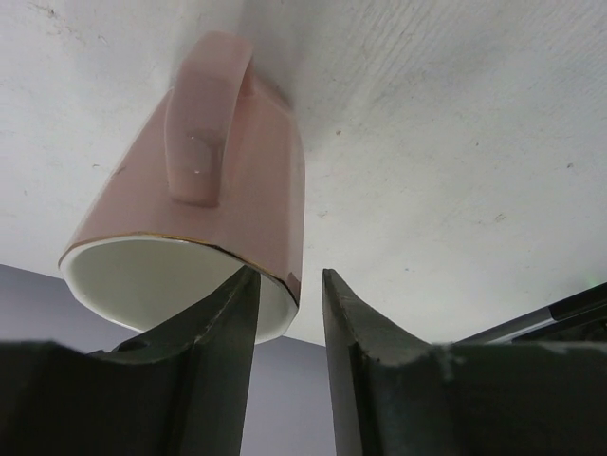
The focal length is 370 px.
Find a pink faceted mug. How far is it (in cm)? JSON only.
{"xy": [201, 201], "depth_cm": 10.7}
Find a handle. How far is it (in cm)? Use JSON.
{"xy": [215, 73], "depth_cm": 8.9}
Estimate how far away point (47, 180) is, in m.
0.257
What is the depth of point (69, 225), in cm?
29.9
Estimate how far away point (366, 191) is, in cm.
24.1
